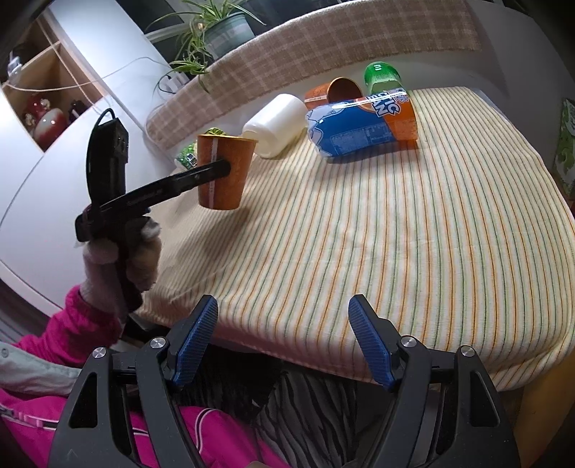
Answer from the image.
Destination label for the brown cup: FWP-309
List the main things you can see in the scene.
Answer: cups, blue and orange box, white cylinder, green can, potted plant, cloth, grippers
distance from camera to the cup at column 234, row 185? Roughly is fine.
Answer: 23 centimetres
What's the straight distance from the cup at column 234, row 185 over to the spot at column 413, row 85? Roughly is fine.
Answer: 40 centimetres
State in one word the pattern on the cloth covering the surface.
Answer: striped
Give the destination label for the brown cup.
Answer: The destination label for the brown cup is FWP-309.
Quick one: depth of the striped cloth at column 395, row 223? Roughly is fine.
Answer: 17 centimetres
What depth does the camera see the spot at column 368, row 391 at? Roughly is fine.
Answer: 24 centimetres
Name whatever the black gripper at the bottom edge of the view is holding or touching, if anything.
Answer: nothing
